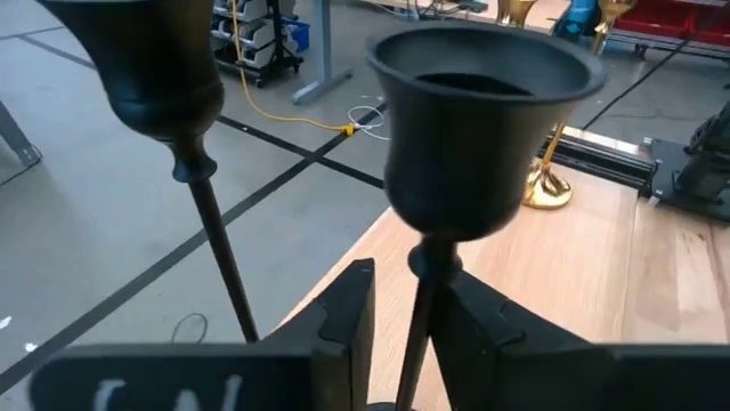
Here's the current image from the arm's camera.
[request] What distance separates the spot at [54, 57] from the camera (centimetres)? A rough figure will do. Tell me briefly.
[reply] The camera is separated from the spot at [54, 57] by 304 cm.
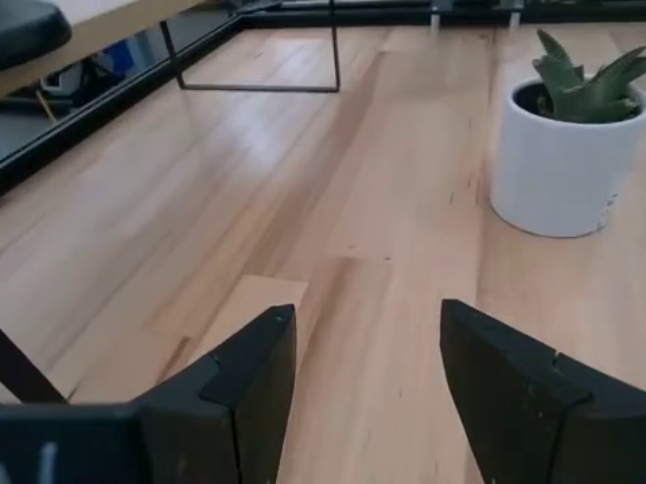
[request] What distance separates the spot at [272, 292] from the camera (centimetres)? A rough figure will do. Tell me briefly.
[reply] The camera is separated from the spot at [272, 292] by 25 cm.
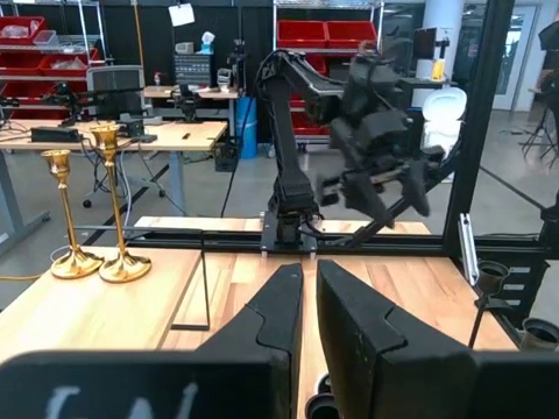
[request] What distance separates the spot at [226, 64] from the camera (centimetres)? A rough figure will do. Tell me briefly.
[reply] The camera is separated from the spot at [226, 64] by 459 cm.
